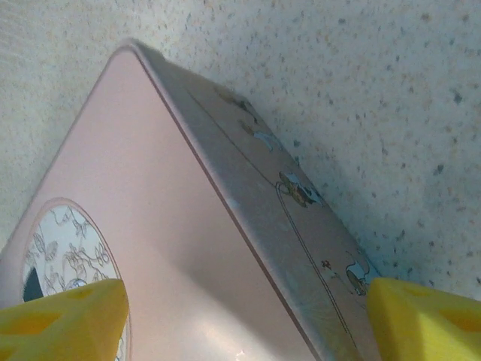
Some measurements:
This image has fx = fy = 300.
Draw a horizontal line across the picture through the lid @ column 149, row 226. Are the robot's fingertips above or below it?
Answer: below
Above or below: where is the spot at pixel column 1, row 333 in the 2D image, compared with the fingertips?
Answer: below
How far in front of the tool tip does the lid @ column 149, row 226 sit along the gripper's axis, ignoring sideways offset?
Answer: 2.7 centimeters
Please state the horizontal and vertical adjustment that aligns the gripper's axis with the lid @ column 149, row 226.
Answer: 3.7 centimeters left and 0.6 centimeters up
